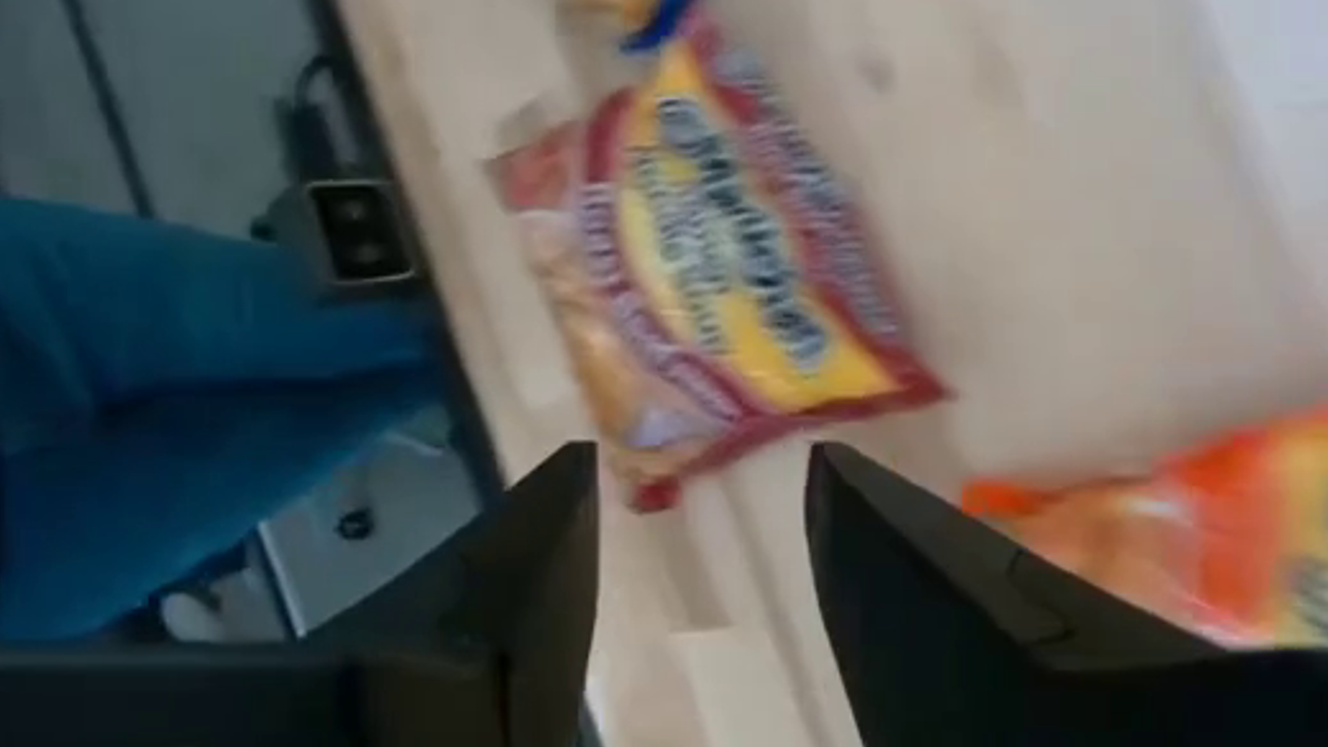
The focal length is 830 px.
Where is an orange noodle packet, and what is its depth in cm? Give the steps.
Pixel: (689, 221)
Endpoints: (621, 92), (779, 434)
Size in pixels = √((779 − 621)² + (434 − 92)²) = 377 px
Actual size ≈ 11.5 cm
Distance = focal length × actual size / size in pixels = 830 × 11.5 / 377 = 25.3 cm
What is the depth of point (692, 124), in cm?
24.3
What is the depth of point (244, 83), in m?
1.579
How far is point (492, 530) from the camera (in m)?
0.079
